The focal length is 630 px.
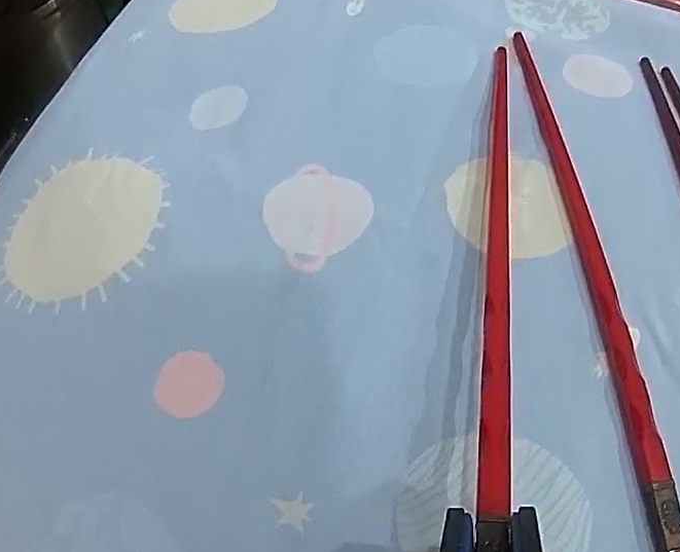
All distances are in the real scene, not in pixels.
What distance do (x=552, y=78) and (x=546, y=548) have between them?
18.3 centimetres

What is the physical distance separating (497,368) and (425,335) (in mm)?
22

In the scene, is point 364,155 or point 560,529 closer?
point 560,529

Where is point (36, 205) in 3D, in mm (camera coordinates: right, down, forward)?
(-113, -29, 215)

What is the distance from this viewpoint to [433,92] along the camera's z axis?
0.765ft

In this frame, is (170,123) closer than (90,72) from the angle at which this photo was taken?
Yes

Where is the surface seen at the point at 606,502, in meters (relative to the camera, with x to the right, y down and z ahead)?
(0.065, 0.056, 0.139)

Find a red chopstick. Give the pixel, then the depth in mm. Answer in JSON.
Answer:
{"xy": [494, 309], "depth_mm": 173}

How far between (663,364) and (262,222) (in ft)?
0.419

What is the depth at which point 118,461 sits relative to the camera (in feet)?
0.510

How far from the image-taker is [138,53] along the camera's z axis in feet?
0.871

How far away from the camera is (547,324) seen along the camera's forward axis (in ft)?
0.559

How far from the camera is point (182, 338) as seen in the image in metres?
0.176

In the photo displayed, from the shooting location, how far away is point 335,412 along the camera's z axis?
159mm

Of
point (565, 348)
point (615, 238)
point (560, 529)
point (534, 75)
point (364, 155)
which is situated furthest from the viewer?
point (534, 75)

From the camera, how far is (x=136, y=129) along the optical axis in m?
0.233

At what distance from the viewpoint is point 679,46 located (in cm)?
25.7

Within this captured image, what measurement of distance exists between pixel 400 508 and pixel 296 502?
2.5cm
